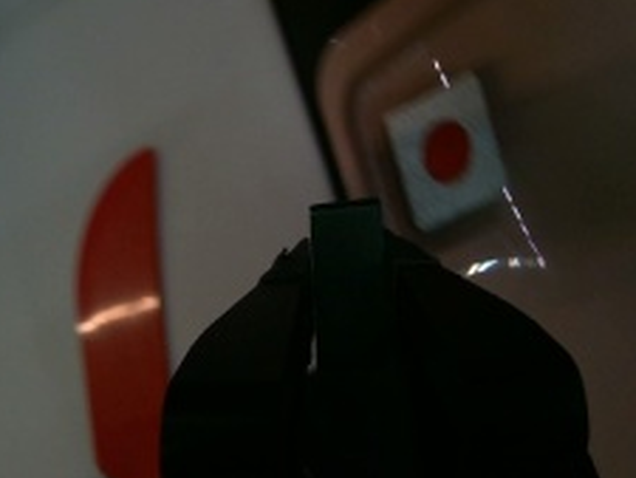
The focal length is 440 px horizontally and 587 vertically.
[request] For a two-finger grasp, how wide is the piece already there seen at column 442, row 151? (in meters)
[reply] roughly 0.039 meters
[request] how far away is the piece already there seen at column 442, row 151 from the camera in this shot
(in meters)
[reply] 0.182 meters.
[request] Tell me the distance from the viewpoint to the pink tray seen at column 597, row 43. (in meters)
[reply] That's 0.183 meters.
